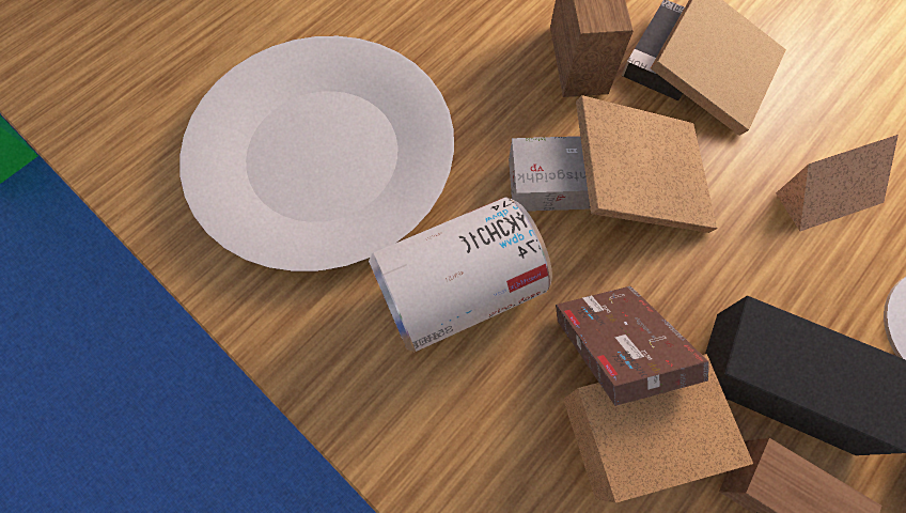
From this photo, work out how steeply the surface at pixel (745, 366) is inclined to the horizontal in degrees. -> 0
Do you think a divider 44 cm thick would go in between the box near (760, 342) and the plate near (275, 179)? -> No.
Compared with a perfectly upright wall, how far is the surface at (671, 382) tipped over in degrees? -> 44
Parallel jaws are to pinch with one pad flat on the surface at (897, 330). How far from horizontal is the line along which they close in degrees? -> 90
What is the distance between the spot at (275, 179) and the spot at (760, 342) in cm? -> 38
